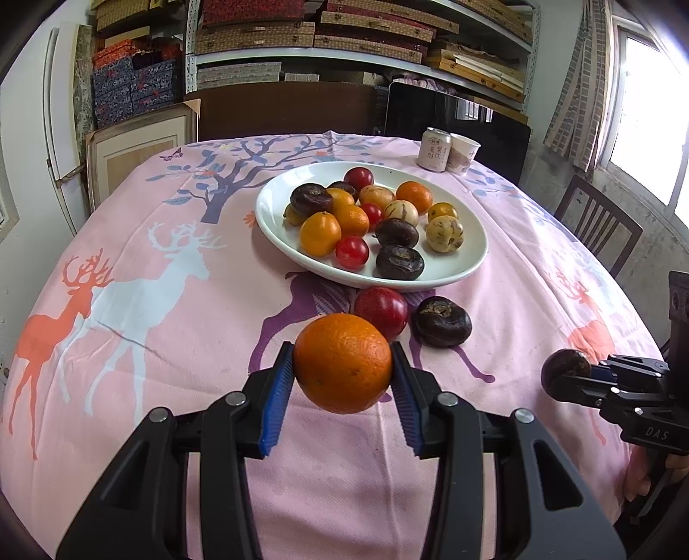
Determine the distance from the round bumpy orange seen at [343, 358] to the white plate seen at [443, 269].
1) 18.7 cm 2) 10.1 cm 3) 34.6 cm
1
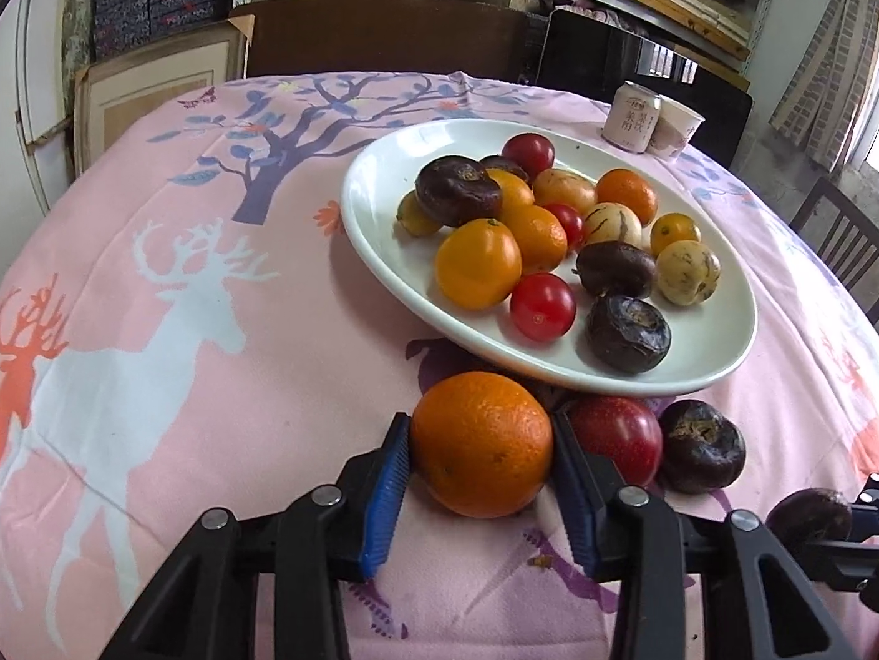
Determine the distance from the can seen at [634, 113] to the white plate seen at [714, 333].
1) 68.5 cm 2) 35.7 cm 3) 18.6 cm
2
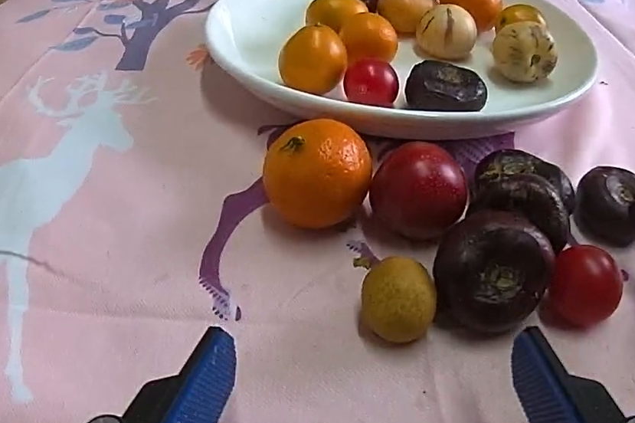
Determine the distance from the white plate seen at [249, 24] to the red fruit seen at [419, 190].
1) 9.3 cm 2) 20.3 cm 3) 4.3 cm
2
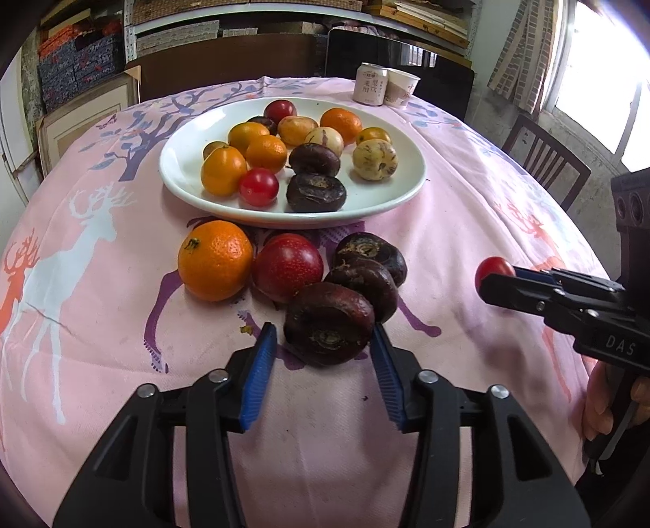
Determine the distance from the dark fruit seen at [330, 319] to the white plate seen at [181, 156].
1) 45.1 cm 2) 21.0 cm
2
